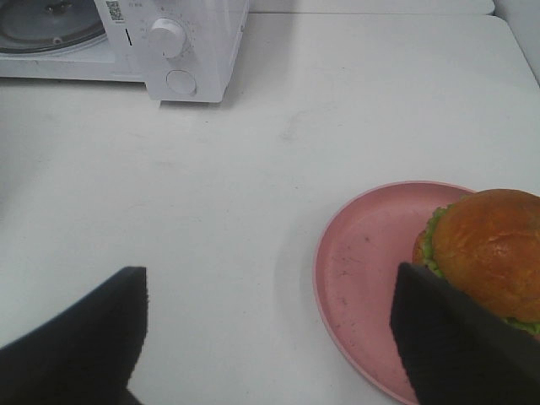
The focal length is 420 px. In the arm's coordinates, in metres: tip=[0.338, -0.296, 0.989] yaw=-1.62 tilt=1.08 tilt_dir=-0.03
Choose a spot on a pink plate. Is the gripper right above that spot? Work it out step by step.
Pink plate: at (363, 262)
Where the gripper would land: below the image
Gap right in the image ≈ 0.081 m
Gap up in the image ≈ 0.143 m
Image right, in the arm's axes = (cos(yaw), sin(yaw)) = (cos(-1.62), sin(-1.62)) = (-0.049, -0.999)
Image up, in the arm's axes = (-sin(yaw), cos(yaw)) = (0.999, -0.049)
Move = gap right × image right + gap up × image up = 0.081 × (-0.049, -0.999) + 0.143 × (0.999, -0.049) = (0.139, -0.088) m
New position = tip + move = (0.338, -0.296) + (0.139, -0.088) = (0.477, -0.384) m
Distance to move = √(0.139² + (-0.088)²) = 0.165 m
Lined up (within 0.02 m)? 0.165 ≥ 0.02, so no
